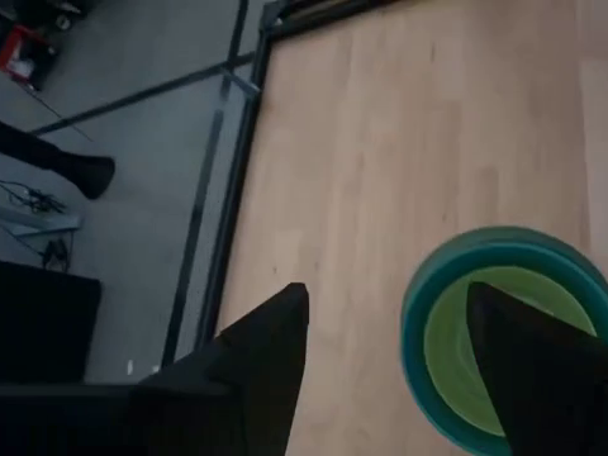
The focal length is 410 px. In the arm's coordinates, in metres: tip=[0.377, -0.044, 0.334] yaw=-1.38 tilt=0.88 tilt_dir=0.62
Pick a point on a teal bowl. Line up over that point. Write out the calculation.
Teal bowl: pixel (498, 246)
Going straight down, the gripper lands at: (527, 384)
Gap right in the image ≈ 0.008 m, ignoring height (the point only appears left of the landing spot because of the viewpoint)
Gap up in the image ≈ 0.086 m
Image right, in the arm's axes = (cos(yaw), sin(yaw)) = (cos(-1.38), sin(-1.38)) = (0.190, -0.982)
Image up, in the arm's axes = (-sin(yaw), cos(yaw)) = (0.982, 0.190)
Move = gap right × image right + gap up × image up = 0.008 × (0.190, -0.982) + 0.086 × (0.982, 0.190) = (0.086, 0.008) m
Target = tip + move = (0.377, -0.044) + (0.086, 0.008) = (0.463, -0.036) m
Distance to move = √(0.086² + 0.008²) = 0.086 m
Lined up to begin with (within 0.02 m)? 0.086 ≥ 0.02, so no
